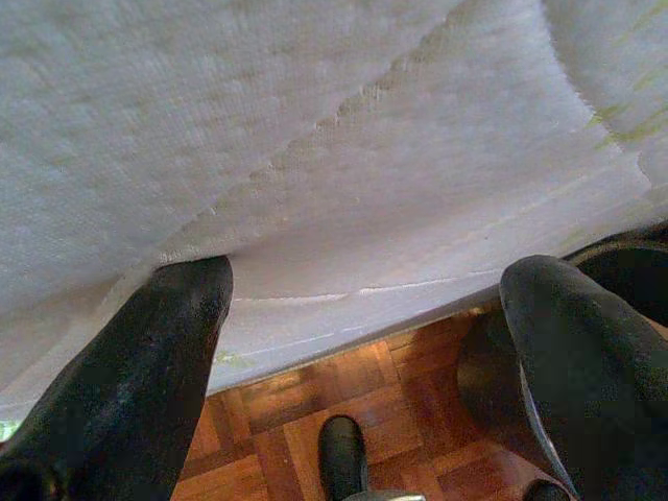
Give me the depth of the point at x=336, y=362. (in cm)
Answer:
I'd say 65.9 centimetres.
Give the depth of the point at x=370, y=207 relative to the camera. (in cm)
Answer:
I'd estimate 9.1 centimetres.
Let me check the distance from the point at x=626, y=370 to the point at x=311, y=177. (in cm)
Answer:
Roughly 5.8 centimetres.
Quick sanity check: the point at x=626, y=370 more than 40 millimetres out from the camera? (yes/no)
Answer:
yes
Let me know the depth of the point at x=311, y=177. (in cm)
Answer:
Roughly 7.2 centimetres.
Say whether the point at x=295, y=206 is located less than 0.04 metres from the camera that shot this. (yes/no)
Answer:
no
